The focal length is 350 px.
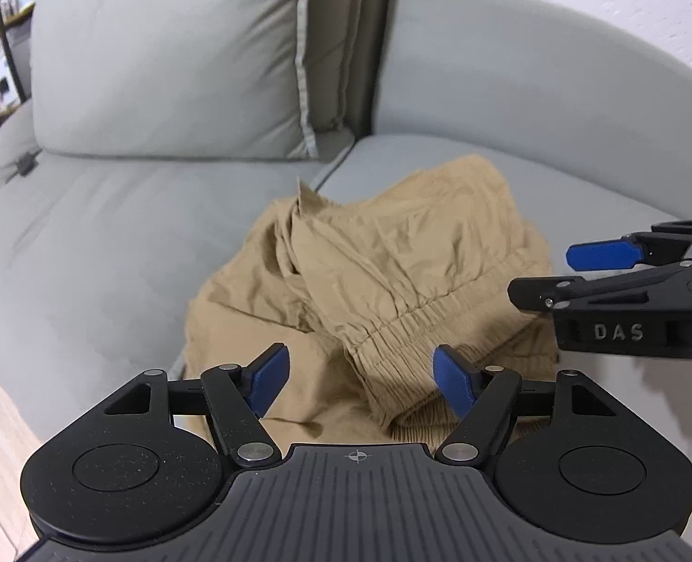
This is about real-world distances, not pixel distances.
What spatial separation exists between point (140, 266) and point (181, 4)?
16.44 inches

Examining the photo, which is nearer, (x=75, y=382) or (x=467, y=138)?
(x=75, y=382)

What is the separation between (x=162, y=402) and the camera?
76mm

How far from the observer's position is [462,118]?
516 millimetres

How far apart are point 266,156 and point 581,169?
1.742 ft

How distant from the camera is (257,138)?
49.2 cm

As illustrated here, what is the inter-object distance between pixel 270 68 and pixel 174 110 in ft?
0.584

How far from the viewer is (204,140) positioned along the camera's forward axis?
1.612 ft

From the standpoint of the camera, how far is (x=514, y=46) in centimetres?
42.0

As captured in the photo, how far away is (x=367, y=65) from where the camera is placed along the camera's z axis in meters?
0.515

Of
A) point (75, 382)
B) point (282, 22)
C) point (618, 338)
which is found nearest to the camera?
point (618, 338)

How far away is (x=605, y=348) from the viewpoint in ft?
0.375

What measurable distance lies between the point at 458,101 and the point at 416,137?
10.0 centimetres

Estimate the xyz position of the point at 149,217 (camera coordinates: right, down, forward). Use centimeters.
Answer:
(-28.5, -9.0, 43.9)

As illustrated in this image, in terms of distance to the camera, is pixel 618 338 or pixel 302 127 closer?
pixel 618 338

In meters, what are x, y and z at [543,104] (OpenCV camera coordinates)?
(0.322, -0.289, 0.447)

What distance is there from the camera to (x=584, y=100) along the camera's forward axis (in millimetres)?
410

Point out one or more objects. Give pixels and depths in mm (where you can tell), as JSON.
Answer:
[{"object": "big back cushion", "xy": [168, 68], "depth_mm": 429}, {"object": "elastic waistband", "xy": [414, 314]}, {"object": "grey sofa", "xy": [98, 258], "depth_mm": 395}]
